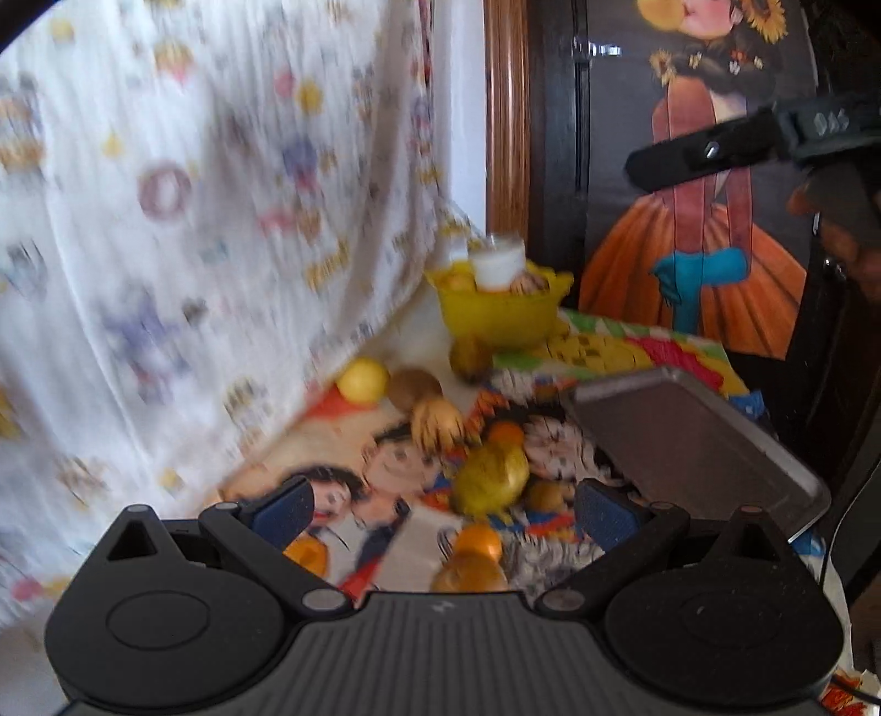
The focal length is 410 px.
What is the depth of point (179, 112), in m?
0.159
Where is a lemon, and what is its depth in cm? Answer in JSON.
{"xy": [362, 384], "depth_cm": 42.7}
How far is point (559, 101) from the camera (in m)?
0.704
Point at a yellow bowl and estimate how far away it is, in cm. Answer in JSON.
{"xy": [509, 321], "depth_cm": 52.8}
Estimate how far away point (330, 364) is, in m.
0.397
